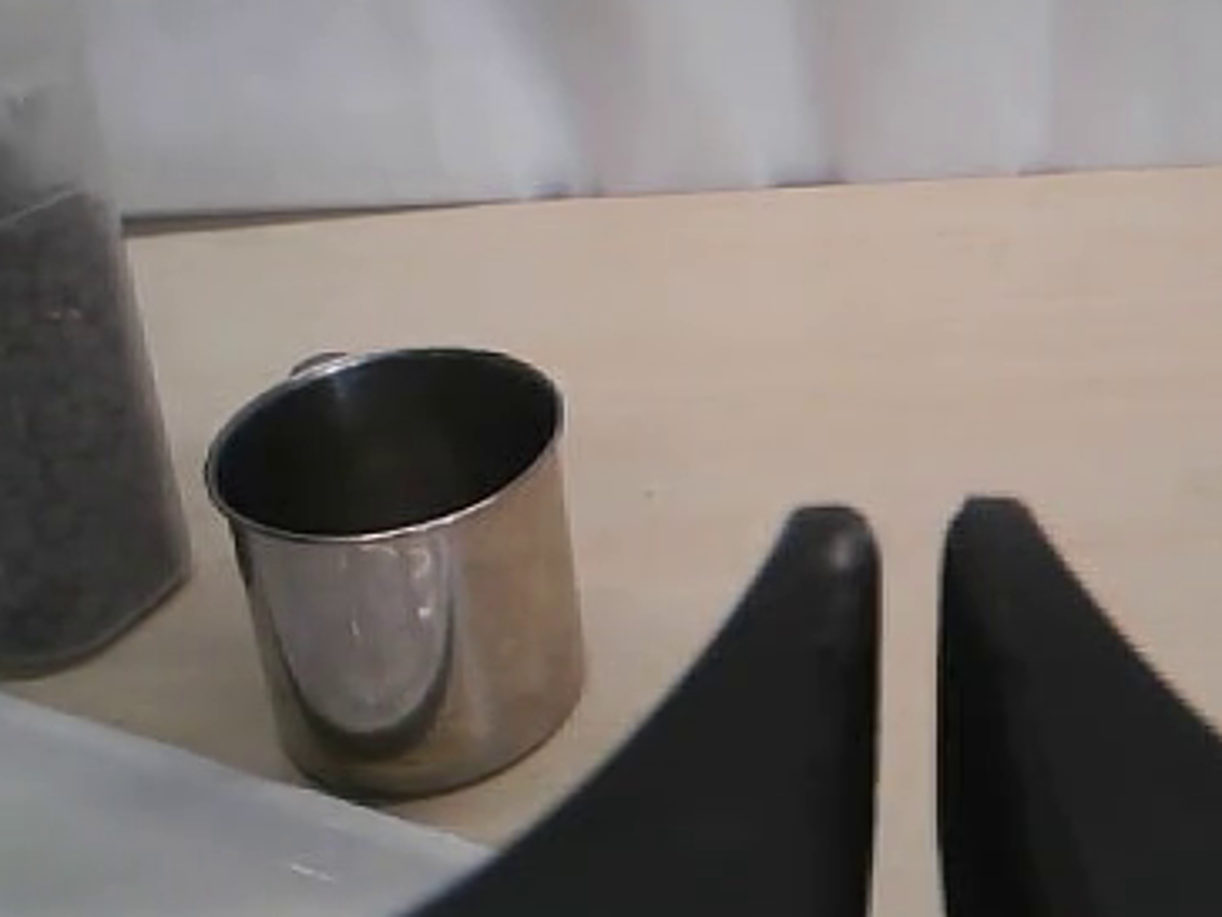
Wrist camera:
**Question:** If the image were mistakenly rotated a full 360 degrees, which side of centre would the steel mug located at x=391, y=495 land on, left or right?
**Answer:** left

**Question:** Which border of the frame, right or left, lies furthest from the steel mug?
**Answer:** right

